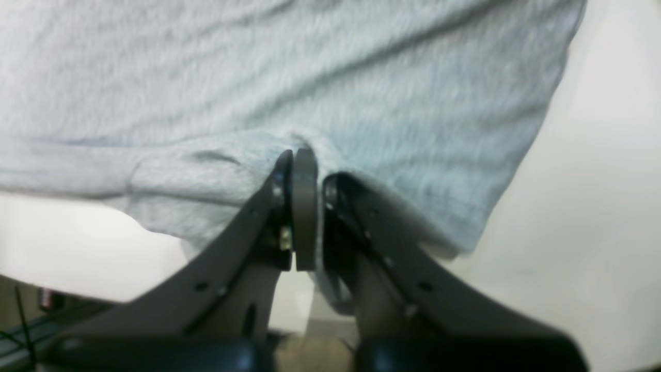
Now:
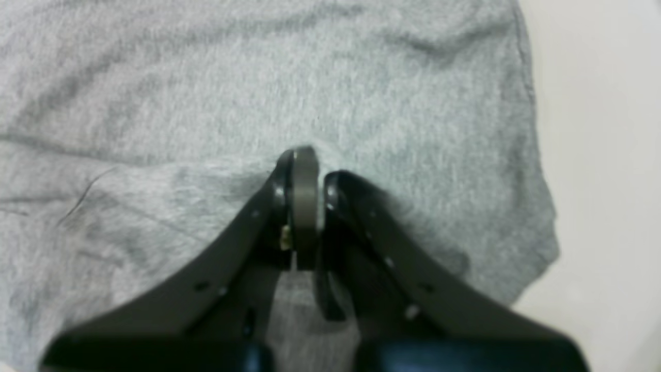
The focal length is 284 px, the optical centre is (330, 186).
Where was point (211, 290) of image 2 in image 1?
on the gripper
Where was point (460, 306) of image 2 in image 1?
on the gripper
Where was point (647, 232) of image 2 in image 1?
out of view
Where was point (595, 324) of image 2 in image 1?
out of view
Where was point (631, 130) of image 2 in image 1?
out of view
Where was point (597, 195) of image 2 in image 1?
out of view
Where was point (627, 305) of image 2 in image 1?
out of view
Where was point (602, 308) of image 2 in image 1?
out of view
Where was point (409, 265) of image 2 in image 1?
on the gripper
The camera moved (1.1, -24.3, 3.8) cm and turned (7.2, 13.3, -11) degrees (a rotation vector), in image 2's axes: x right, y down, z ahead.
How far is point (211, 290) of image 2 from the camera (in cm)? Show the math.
In image 1: it moves with the camera, so can't triangulate
Depth by eye ≈ 5.7 cm
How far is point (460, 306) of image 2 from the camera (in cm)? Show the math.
In image 1: it moves with the camera, so can't triangulate
Depth by eye ≈ 5.3 cm
